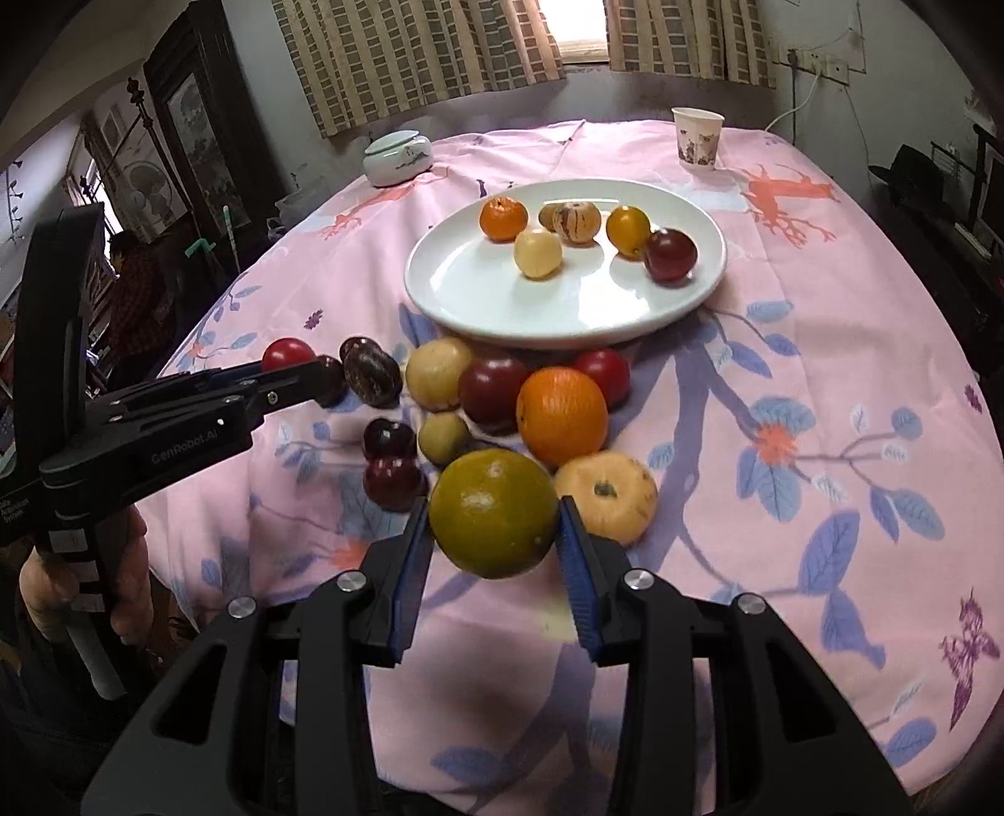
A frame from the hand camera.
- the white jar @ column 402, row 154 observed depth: 559 mm.
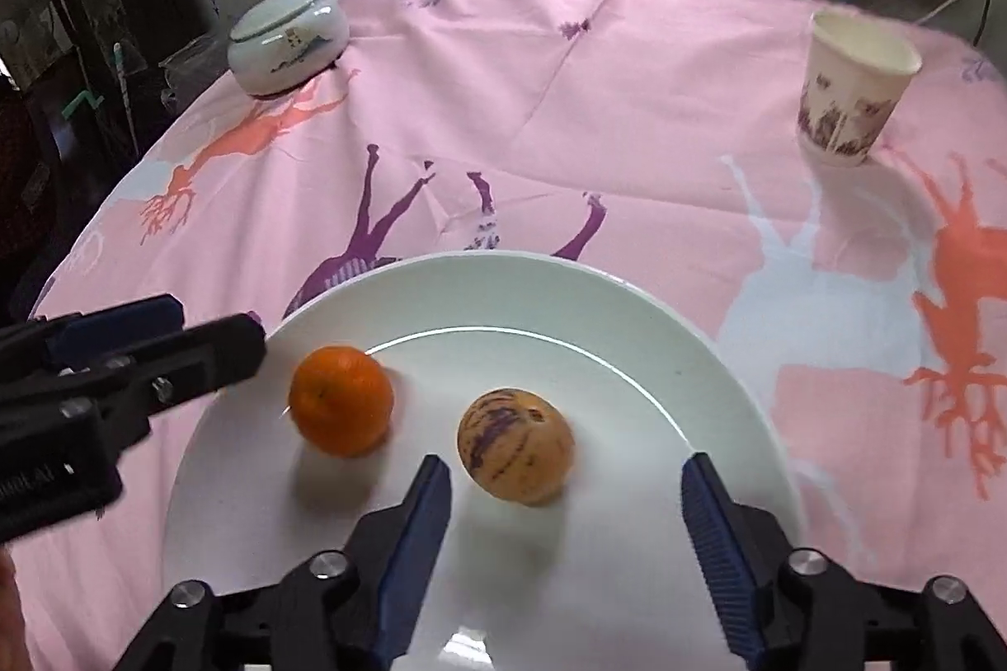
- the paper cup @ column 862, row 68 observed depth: 212 mm.
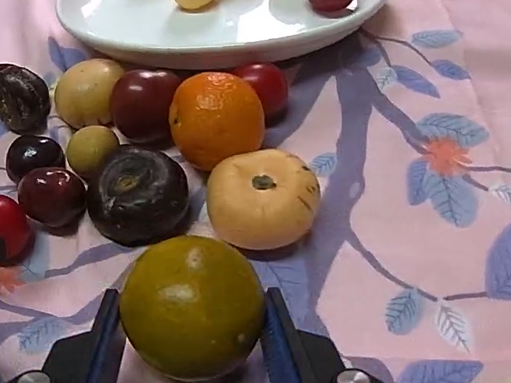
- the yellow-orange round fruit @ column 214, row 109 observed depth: 180 mm.
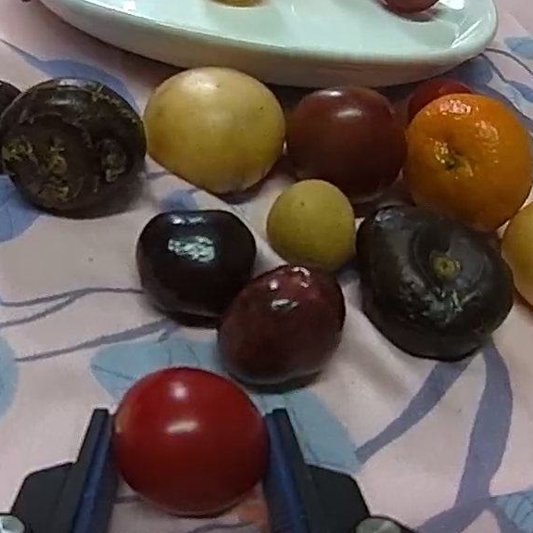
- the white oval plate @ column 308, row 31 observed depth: 247 mm.
